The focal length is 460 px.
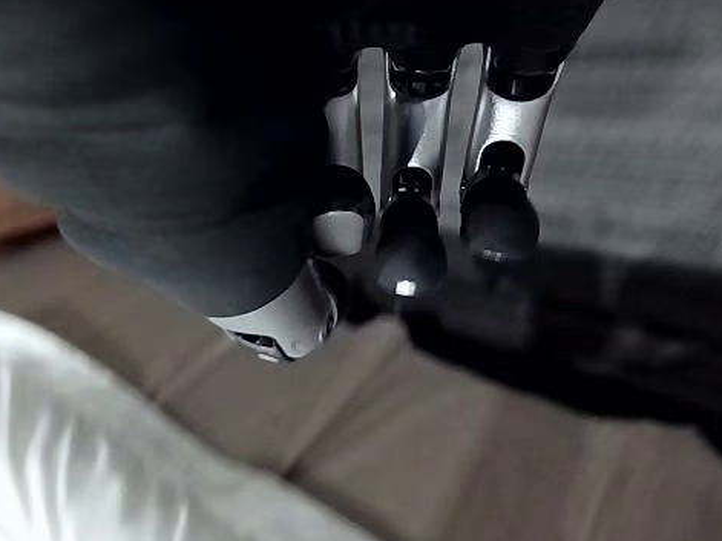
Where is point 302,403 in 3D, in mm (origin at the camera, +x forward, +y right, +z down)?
(491, -63, 144)

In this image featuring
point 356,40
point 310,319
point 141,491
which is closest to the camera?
point 356,40

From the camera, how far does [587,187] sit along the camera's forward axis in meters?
0.60

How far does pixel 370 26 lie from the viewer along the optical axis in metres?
0.07

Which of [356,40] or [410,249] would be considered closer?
[356,40]

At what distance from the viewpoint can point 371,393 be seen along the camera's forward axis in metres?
0.50

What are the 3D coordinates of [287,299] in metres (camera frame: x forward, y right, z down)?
(0.083, -0.013, 0.005)

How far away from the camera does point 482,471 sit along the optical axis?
1.355ft

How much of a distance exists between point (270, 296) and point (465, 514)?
37.4 centimetres

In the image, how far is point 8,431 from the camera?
18.10 inches

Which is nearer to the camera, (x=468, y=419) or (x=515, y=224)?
(x=515, y=224)

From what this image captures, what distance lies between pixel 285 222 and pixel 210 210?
0.045ft

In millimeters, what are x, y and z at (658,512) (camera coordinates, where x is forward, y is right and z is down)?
(367, 239, 195)

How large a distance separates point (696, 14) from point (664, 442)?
0.42m

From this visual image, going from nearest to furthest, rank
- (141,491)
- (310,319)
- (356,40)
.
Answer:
(356,40) < (310,319) < (141,491)

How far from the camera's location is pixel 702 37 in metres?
0.48

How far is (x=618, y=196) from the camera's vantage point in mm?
584

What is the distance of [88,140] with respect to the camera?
0.05 m

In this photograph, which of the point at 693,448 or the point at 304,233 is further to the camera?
the point at 693,448

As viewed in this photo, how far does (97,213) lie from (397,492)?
1.306ft

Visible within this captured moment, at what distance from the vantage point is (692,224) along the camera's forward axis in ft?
1.81

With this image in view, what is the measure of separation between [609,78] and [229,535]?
1.993 feet

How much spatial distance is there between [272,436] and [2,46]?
0.46 m
